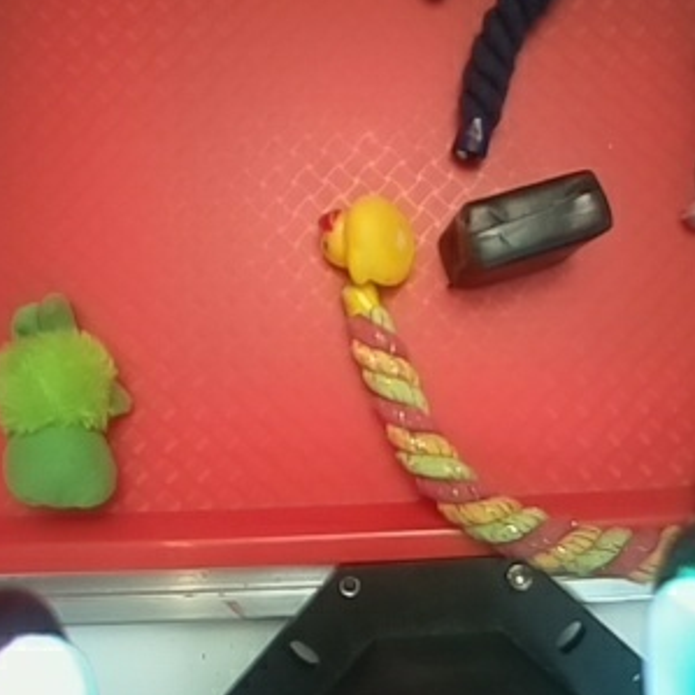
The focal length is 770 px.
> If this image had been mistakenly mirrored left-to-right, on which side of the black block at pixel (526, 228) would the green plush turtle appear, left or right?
Right.
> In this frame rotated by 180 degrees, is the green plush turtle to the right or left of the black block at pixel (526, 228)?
Right.
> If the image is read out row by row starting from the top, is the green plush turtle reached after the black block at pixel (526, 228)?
Yes.
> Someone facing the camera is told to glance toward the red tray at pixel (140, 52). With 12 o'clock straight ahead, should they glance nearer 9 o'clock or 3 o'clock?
3 o'clock.
